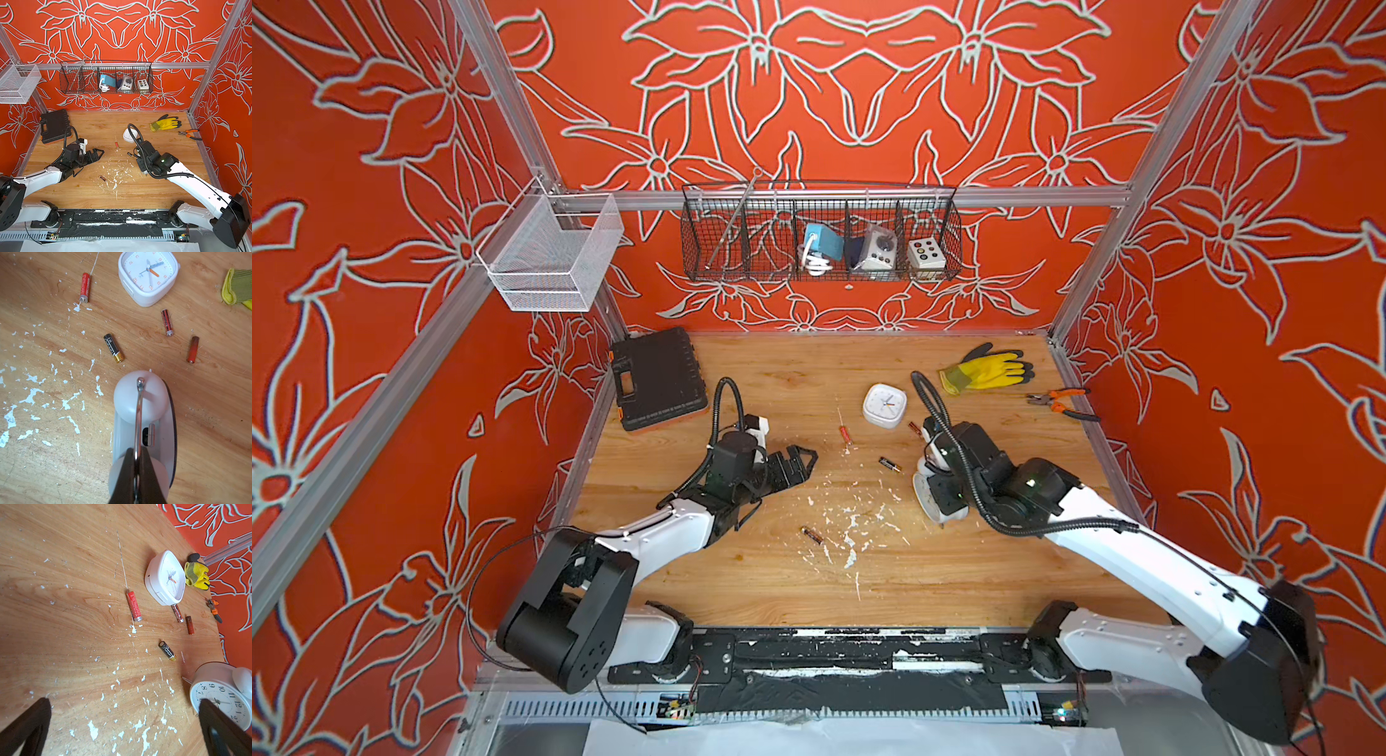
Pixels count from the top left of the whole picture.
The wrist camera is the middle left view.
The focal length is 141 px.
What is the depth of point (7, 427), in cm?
20.9
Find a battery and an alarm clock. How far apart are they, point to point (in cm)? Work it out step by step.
Battery: pixel (114, 348), depth ~ 23.9 cm
Alarm clock: pixel (148, 277), depth ~ 25.0 cm
Offset in the image plane ~ 13.3 cm
Depth offset = 25.0 - 23.9 = 1.1 cm
Straight-line distance = sqrt(offset in the image plane**2 + depth offset**2) = sqrt(13.3**2 + 1.1**2) = 13.3 cm
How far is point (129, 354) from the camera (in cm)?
25.6
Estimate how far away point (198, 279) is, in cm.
30.5
